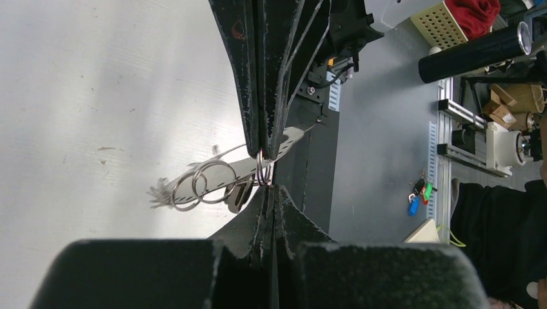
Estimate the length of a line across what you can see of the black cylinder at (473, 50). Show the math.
Real span ≈ 6.3 cm
Edge pixels: (470, 41), (479, 68)
Apparent span = sqrt((479 - 470)^2 + (68 - 41)^2) = 28 px
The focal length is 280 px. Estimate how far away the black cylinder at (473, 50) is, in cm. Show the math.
Distance from the camera = focal length * real span / apparent span = 280 * 6.3 / 28 = 63.0 cm
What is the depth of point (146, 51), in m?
0.358
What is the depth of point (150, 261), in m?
0.032
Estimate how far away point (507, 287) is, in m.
0.812
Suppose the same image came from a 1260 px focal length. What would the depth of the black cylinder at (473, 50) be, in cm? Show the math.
Distance from the camera = focal length * real span / apparent span = 1260 * 6.3 / 28 = 283.5 cm
